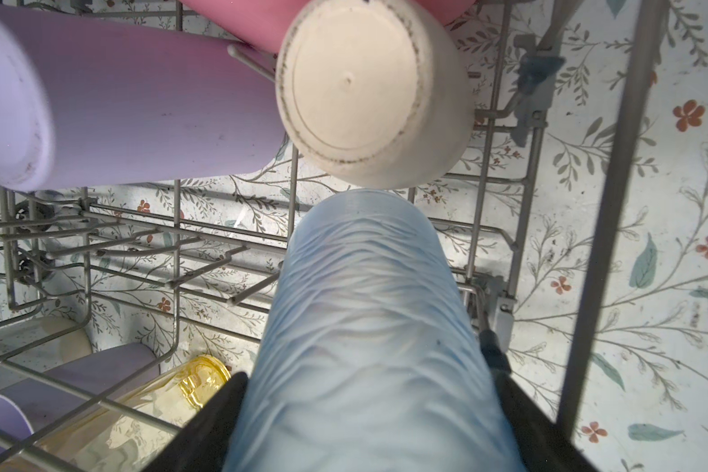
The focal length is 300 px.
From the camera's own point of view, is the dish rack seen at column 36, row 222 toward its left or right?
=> left
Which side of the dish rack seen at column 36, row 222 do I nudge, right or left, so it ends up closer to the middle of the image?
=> left
